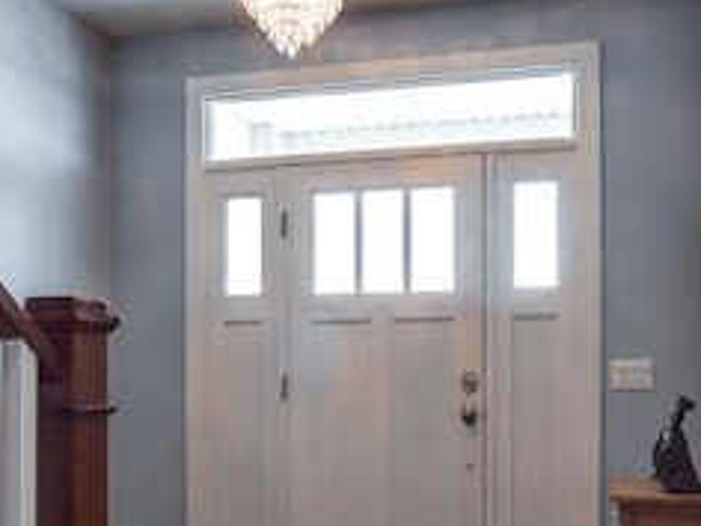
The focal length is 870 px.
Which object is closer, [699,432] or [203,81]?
[699,432]

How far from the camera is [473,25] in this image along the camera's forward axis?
12.4ft

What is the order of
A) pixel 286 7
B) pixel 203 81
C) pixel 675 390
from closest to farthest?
pixel 286 7 < pixel 675 390 < pixel 203 81

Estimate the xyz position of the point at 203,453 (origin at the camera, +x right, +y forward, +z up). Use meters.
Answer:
(-0.66, 3.93, -0.88)

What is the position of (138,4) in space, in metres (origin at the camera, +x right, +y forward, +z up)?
(-0.88, 3.97, 1.06)

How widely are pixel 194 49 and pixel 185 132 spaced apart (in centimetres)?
37

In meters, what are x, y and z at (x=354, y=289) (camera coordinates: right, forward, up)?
(0.03, 3.82, -0.13)

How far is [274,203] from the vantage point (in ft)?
13.0

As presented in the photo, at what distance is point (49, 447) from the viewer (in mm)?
1670

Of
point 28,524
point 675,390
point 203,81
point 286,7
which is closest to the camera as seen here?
point 28,524

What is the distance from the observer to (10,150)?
3.59 metres

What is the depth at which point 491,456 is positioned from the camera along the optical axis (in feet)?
11.6

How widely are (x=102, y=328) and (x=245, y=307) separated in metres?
2.24

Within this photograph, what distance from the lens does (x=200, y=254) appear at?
4.04m

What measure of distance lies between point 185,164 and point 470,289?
1.45m

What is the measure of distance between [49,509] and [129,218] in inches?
105

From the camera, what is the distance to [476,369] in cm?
359

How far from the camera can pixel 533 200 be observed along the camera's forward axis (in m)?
3.64

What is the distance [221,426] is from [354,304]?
0.84 m

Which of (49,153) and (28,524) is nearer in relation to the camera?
(28,524)

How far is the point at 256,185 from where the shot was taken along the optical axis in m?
4.01

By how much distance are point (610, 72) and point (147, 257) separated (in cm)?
219

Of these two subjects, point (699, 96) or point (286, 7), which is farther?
point (699, 96)
